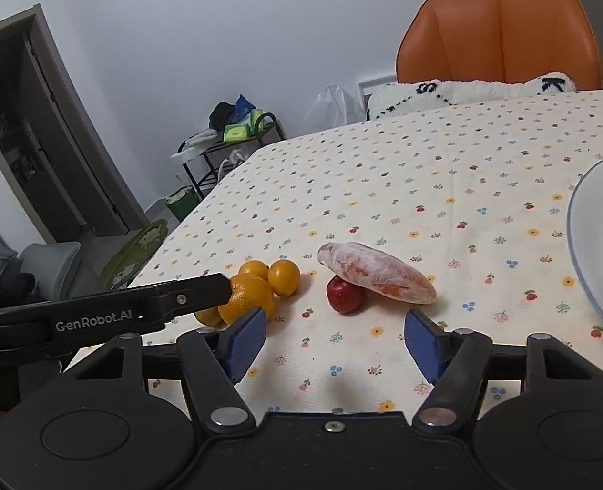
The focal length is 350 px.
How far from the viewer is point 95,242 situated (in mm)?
3019

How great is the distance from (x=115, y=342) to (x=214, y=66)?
81.27 inches

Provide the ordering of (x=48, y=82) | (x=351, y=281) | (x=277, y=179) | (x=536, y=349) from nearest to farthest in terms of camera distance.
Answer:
(x=536, y=349)
(x=351, y=281)
(x=277, y=179)
(x=48, y=82)

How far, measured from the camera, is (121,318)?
5.38 inches

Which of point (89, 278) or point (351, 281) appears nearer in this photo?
point (351, 281)

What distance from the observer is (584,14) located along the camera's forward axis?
0.379 m

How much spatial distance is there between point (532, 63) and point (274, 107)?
1.518 meters

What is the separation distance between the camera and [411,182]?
31.2 centimetres

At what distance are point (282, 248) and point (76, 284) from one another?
1.472m

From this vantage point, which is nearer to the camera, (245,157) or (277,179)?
(277,179)

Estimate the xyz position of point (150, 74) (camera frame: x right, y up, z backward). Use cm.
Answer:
(-100.4, 108.5, -197.6)

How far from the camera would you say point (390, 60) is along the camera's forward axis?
1.481m

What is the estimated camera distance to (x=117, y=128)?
238.6cm

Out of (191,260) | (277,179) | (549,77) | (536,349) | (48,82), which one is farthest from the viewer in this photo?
(48,82)

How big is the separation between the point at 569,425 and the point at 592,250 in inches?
5.65

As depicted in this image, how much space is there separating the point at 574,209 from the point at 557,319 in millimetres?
61

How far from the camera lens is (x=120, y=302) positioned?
13.6cm

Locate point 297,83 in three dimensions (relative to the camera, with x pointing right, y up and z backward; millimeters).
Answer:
(-35, 840, -1725)

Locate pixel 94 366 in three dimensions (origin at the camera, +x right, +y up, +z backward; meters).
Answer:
(-0.053, -0.031, -0.075)

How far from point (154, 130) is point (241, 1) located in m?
1.145

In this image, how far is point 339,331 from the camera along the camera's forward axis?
21.3 cm

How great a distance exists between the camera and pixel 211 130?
1919 mm

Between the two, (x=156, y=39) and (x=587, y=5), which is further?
(x=156, y=39)
